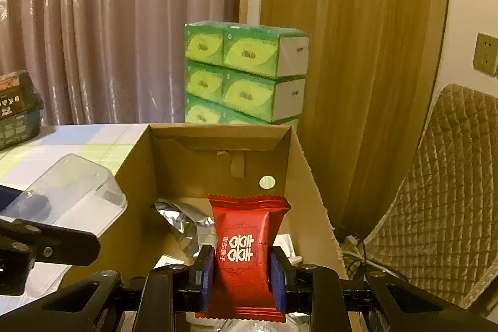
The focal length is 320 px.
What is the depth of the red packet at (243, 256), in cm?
14.5
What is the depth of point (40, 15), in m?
1.237
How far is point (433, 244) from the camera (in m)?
0.630
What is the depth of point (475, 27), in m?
0.531
